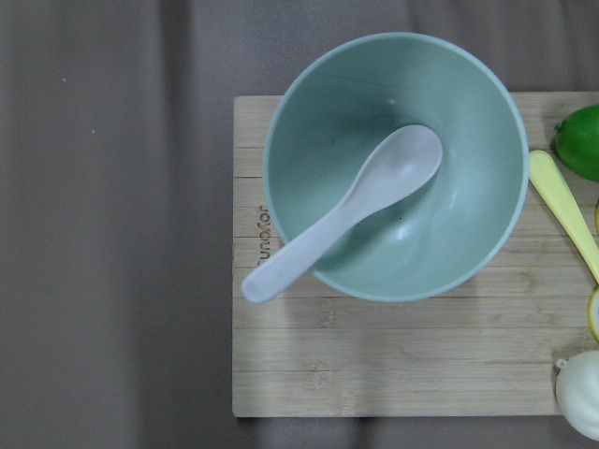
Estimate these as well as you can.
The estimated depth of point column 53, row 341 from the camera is 33.0 centimetres.
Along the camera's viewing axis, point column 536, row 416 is 32.1 centimetres out.
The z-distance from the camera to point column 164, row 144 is 34.0 centimetres.
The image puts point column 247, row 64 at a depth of 34.4 centimetres.
